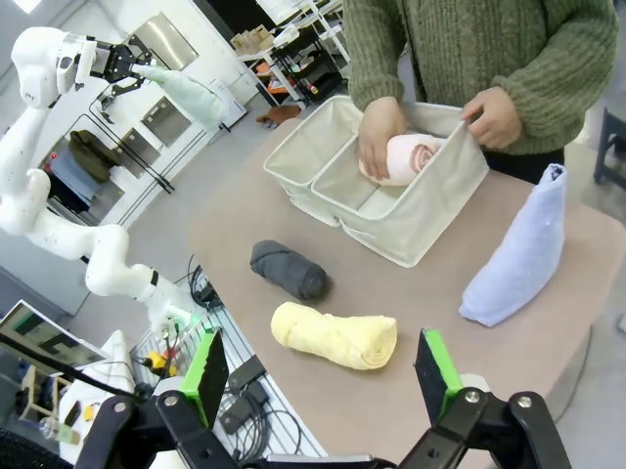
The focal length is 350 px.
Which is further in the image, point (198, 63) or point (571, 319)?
point (198, 63)

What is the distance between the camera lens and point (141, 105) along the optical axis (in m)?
3.738

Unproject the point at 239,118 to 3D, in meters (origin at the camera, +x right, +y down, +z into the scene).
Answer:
(-0.950, -1.592, 4.268)

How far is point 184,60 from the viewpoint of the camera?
12.402ft

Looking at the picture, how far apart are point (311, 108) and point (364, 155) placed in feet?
9.692

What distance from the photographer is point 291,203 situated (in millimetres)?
946

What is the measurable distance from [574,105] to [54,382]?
3383 millimetres

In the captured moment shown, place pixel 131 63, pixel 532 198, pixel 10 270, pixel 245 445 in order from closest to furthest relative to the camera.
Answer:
pixel 532 198, pixel 131 63, pixel 245 445, pixel 10 270

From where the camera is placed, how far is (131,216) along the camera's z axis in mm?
4167

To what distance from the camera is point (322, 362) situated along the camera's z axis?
24.04 inches

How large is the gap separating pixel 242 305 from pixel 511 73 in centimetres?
75.3

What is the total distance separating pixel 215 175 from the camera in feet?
11.865

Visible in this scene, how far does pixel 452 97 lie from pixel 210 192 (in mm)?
3083

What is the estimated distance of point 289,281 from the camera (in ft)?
2.238

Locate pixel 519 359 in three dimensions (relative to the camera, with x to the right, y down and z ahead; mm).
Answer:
(295, 165, 429)

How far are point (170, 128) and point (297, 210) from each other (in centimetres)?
381.9

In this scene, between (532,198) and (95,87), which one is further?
(95,87)

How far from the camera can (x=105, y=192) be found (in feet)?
12.638

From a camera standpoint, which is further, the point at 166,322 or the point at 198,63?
the point at 198,63

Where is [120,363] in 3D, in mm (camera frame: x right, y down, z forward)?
(-695, 435, 1097)

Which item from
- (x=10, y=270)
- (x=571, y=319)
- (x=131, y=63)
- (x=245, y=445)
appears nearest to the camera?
(x=571, y=319)

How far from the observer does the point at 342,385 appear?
1.845 ft

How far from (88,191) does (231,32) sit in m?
2.572
